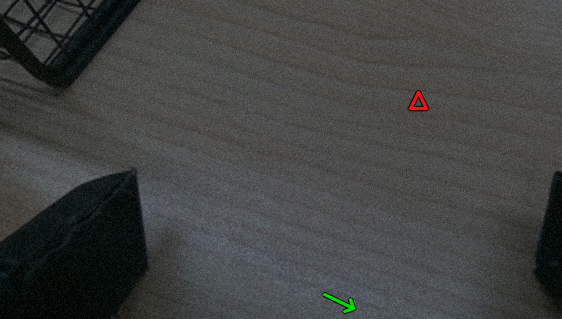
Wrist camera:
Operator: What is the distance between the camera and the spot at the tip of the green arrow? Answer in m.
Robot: The z-distance from the camera to the spot at the tip of the green arrow is 0.090 meters.
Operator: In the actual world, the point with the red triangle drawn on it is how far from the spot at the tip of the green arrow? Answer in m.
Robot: The point with the red triangle drawn on it and the spot at the tip of the green arrow sit about 0.060 meters from each other.
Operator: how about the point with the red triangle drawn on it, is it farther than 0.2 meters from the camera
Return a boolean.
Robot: False
